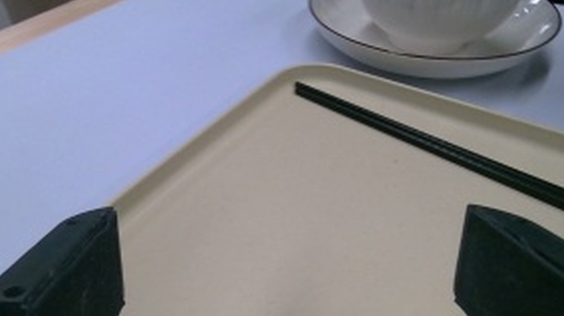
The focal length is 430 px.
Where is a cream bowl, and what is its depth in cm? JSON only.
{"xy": [435, 10], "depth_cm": 26.3}
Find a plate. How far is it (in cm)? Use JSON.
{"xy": [515, 40], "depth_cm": 30.6}
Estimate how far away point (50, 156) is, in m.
0.26
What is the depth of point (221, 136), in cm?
25.6
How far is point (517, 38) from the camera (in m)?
0.31
